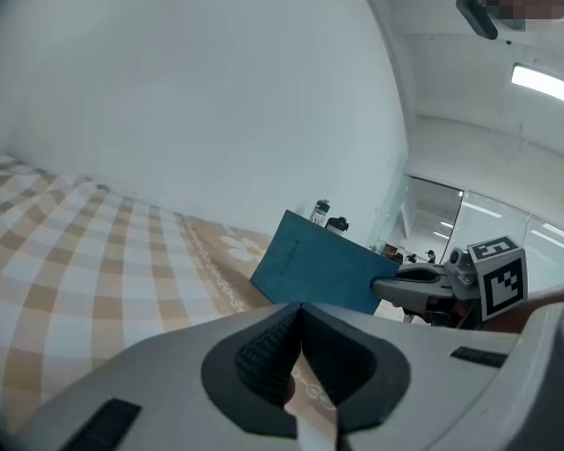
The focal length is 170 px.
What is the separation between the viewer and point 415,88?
1.649m

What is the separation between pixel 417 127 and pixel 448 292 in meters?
3.426

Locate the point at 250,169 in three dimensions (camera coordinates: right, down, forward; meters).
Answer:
(-0.119, -0.203, 0.603)

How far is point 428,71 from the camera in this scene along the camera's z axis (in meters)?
1.252

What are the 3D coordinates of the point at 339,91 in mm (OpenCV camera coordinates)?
(285, -706, 707)

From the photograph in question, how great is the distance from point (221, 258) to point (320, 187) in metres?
0.698

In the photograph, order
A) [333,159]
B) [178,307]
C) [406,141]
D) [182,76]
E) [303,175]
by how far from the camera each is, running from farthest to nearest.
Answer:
[406,141]
[333,159]
[303,175]
[182,76]
[178,307]

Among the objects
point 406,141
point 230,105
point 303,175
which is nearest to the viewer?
point 230,105

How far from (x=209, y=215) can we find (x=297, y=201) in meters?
0.424

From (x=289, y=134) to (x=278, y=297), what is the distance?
613 millimetres

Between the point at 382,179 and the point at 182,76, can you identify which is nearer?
the point at 182,76

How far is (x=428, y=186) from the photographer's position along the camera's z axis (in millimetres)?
2246

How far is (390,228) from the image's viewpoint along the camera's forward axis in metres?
2.120

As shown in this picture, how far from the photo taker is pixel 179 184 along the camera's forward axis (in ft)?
1.548

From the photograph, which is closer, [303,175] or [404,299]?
[404,299]

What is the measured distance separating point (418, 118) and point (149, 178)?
12.050ft

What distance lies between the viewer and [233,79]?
1.398ft

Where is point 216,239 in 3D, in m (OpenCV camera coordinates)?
(-0.177, 0.039, 0.453)

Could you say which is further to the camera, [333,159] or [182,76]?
[333,159]

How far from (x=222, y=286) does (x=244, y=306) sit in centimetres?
5.3

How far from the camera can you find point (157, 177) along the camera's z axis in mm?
423

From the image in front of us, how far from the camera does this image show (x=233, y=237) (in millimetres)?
530

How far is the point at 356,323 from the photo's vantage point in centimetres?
7.3
